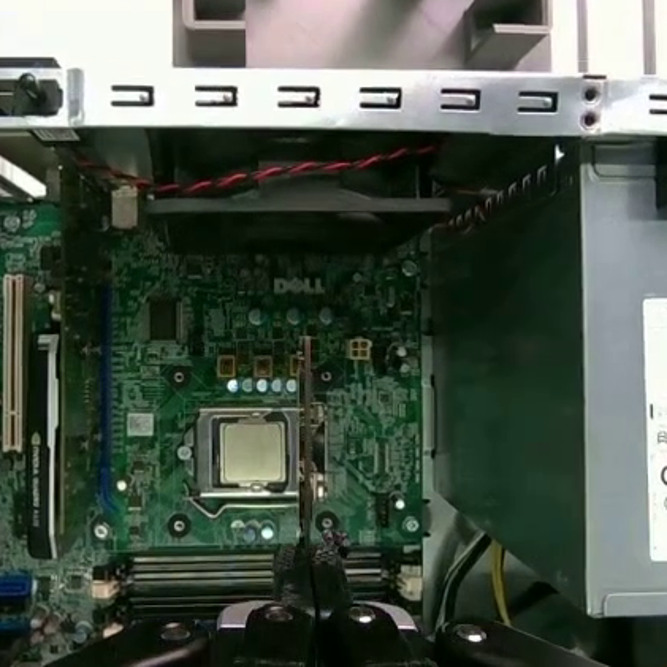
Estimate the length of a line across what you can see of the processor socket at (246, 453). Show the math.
Real span ≈ 4.5 cm
Opposite edges: (246, 409), (246, 498)
Span in the image = 498 − 409 = 89 px
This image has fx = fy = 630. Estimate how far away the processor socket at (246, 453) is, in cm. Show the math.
Depth = focal length × real span ÷ span in the image = 630 × 4.5 ÷ 89 = 31.9 cm
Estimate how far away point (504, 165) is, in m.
0.22
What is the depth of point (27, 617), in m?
0.31
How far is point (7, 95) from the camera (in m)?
0.17
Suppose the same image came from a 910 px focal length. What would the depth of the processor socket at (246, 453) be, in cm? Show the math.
Depth = focal length × real span ÷ span in the image = 910 × 4.5 ÷ 89 = 46.0 cm
